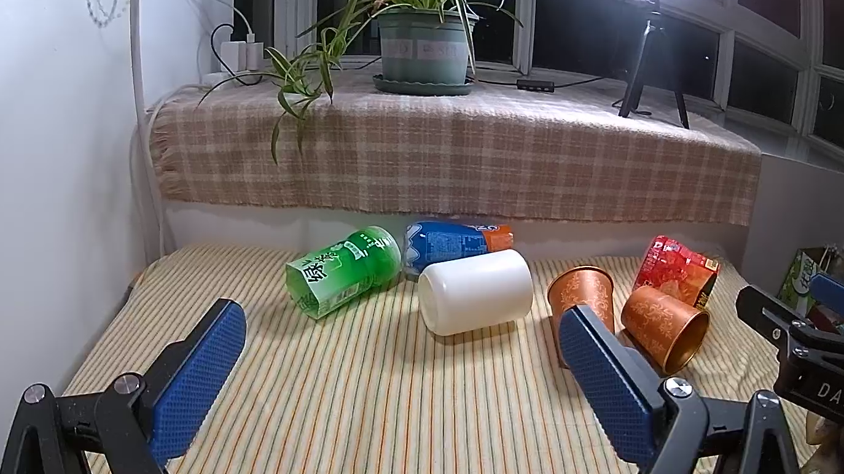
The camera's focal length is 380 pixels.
Query: How far is the red snack can at (682, 274) from me, looking through this camera (inches)? Tell me briefly.
Result: Depth: 12.9 inches.
Query: Edge to edge, how wide is the green bottle at (330, 276) (inches)? Tell me briefly.
Result: Looks like 2.3 inches.
Query: Along its longest axis, how long is the green bottle at (330, 276) (inches)? Tell me briefly.
Result: 5.0 inches or so.
Query: Judging from the image, how far is the red snack can at (682, 274) from the copper cup at (665, 326) (inches)? Tell me briefly.
Result: It's about 3.5 inches.
Query: the depth at the copper cup at (665, 326) (inches)? Tell me briefly.
Result: The camera is 10.9 inches from the copper cup at (665, 326).
